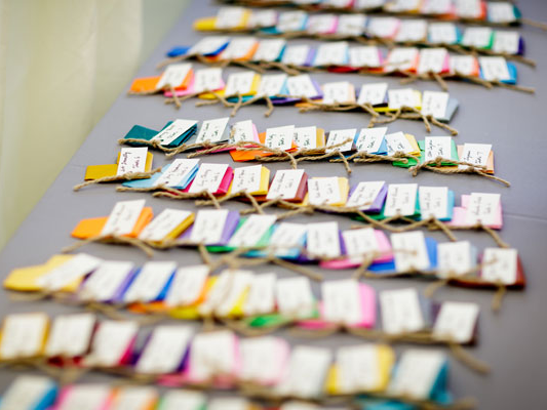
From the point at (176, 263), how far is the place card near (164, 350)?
Around 10 centimeters.
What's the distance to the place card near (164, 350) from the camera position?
Around 70 centimeters.
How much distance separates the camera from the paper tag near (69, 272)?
Around 78 centimeters.
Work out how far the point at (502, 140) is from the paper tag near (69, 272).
Around 44 centimeters.
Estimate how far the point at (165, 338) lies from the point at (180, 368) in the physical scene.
Around 3 centimeters.
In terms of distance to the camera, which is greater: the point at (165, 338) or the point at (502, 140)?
The point at (502, 140).
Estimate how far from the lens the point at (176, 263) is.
Around 78 centimeters.
